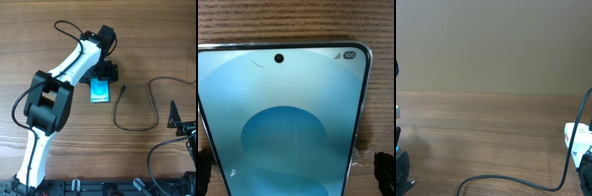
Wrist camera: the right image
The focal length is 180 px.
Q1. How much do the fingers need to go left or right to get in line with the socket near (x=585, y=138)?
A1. 17cm right to line up with the socket near (x=585, y=138).

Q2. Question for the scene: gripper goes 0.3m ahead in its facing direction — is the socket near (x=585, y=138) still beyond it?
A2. no

